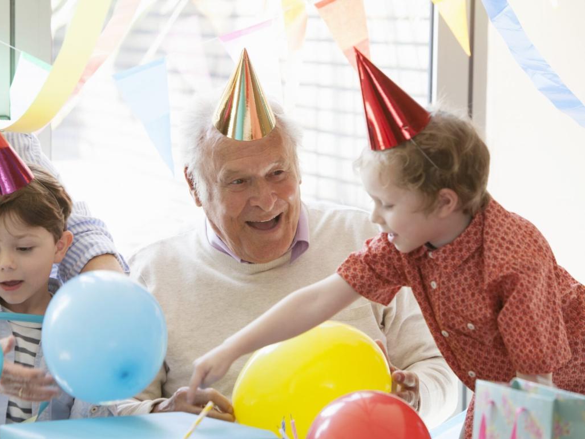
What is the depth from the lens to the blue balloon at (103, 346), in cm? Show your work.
Edge pixels: (103, 271), (103, 404)
True span across the view ~ 18.9 cm
Span in pixels = 404 - 271 = 133 px
Focal length ~ 1860 px
Distance from the camera = focal length * true span / span in pixels = 1860 * 18.9 / 133 = 264.3 cm
